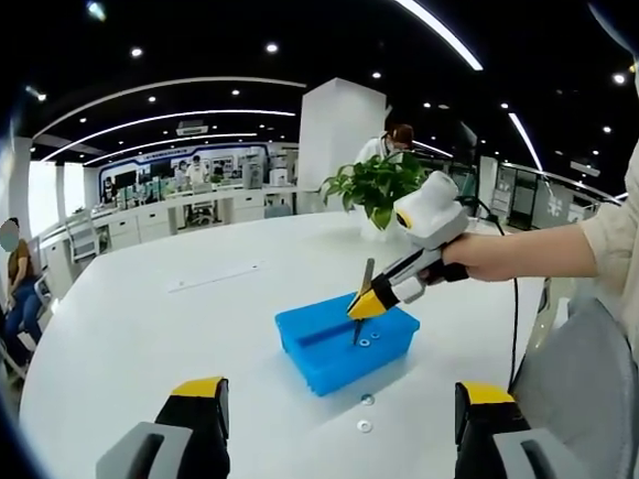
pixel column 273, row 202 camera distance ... 4.01 m
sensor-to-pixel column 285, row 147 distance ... 5.99 m
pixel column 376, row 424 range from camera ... 0.18 m
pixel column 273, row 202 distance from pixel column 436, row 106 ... 3.41 m
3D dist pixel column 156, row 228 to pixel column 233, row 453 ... 2.61 m
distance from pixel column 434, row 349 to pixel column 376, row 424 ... 0.16 m
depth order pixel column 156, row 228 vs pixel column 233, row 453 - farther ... pixel column 156, row 228
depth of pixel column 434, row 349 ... 0.29 m
